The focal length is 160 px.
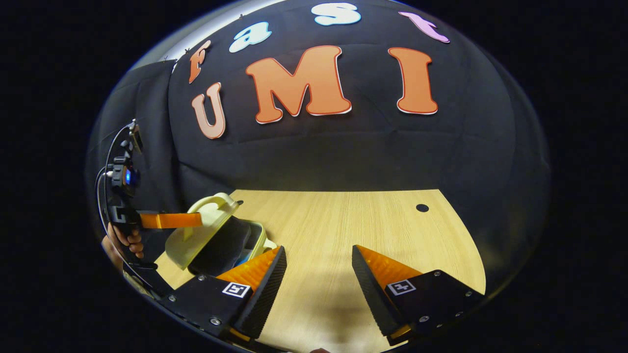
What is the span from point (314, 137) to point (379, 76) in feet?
1.085

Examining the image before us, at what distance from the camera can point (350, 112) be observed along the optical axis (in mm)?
448

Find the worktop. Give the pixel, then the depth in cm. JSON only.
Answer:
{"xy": [343, 230], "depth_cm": 48.5}

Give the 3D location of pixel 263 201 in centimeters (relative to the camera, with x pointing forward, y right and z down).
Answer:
(71.7, -25.3, 11.0)

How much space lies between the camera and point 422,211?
19.01 inches

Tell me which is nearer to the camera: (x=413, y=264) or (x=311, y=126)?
(x=413, y=264)

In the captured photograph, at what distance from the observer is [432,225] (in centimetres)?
40.8

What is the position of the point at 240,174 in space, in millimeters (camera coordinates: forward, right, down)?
(733, -386, -39)

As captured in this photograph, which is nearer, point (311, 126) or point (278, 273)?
point (278, 273)

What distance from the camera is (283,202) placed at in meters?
0.687

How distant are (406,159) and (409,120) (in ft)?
0.550

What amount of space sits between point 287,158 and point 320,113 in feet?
0.809

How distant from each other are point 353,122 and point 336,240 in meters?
0.425

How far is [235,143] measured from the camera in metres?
0.620

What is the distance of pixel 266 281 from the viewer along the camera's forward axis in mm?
84

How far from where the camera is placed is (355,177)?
0.615 m

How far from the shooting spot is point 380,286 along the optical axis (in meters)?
0.072

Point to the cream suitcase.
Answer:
(206, 230)

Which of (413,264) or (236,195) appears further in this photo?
(236,195)
